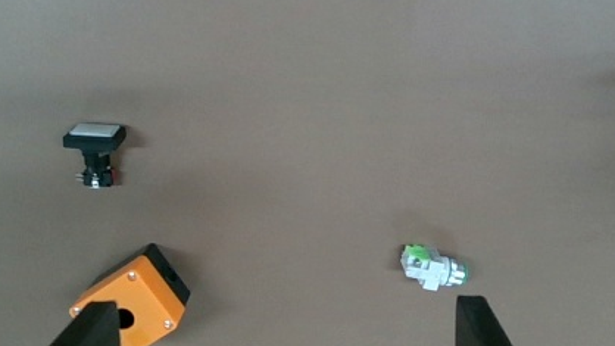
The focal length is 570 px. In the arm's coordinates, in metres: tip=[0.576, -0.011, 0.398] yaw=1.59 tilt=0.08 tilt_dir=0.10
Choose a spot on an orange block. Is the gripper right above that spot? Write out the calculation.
Orange block: pixel (143, 284)
Spot straight below the gripper: (313, 90)
Gap right in the picture ≈ -0.161 m
Gap up in the picture ≈ -0.167 m
Picture right, in the arm's axes = (cos(yaw), sin(yaw)) = (cos(1.59), sin(1.59)) = (-0.019, 1.000)
Picture up, in the arm's axes = (-sin(yaw), cos(yaw)) = (-1.000, -0.019)
Move = gap right × picture right + gap up × picture up = -0.161 × (-0.019, 1.000) + (-0.167) × (-1.000, -0.019) = (0.170, -0.158) m
New position = tip + move = (0.576, -0.011) + (0.170, -0.158) = (0.746, -0.169) m
Length of the move = √(0.170² + (-0.158)²) = 0.232 m
Lined up (within 0.02 m)? 0.232 ≥ 0.02, so no
